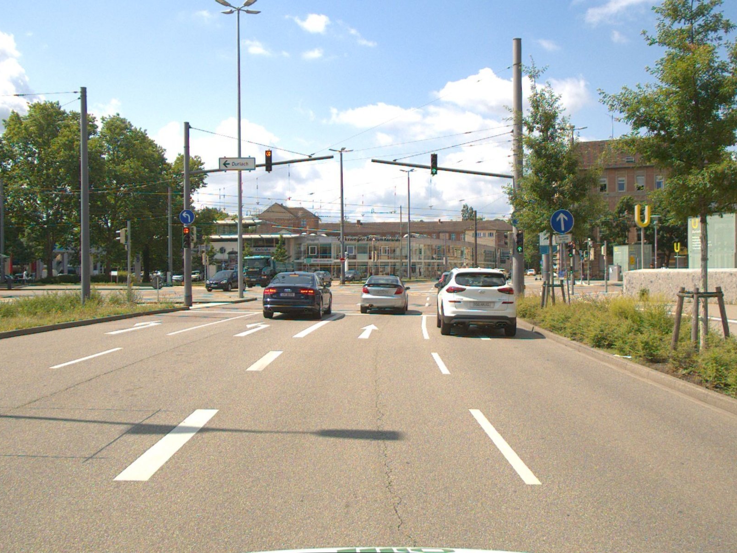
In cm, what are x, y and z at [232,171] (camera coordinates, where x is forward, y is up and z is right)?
(3065, 415, -561)

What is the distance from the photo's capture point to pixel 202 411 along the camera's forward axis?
815 cm

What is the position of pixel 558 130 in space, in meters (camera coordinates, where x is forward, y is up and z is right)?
(22.84, 4.27, 5.79)

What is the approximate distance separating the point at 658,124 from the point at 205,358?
332 inches

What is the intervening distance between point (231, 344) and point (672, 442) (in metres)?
10.1

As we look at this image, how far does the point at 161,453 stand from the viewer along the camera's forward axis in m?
6.26

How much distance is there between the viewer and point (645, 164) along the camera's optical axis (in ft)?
40.8

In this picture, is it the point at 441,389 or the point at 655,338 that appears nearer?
the point at 441,389

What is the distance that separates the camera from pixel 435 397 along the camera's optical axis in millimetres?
9330

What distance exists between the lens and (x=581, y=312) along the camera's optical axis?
16.7 m

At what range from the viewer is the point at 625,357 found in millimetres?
12871

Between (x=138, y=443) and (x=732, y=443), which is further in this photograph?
(x=732, y=443)

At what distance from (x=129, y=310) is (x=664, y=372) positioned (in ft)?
56.4

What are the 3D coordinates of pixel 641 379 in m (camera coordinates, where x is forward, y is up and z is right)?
(11.07, -1.46, 4.04)

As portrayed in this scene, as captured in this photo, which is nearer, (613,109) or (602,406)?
(602,406)

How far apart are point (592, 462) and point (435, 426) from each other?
5.90 ft

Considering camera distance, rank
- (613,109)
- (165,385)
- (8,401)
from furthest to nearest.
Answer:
(613,109), (165,385), (8,401)

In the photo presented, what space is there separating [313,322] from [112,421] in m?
15.3

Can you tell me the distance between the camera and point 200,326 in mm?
19950

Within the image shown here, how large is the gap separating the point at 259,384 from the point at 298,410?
2.00 m

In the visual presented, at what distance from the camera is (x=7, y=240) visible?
79.0 m

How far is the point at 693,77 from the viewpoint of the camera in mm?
11143

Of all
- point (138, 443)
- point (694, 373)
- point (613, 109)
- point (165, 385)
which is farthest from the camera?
point (613, 109)
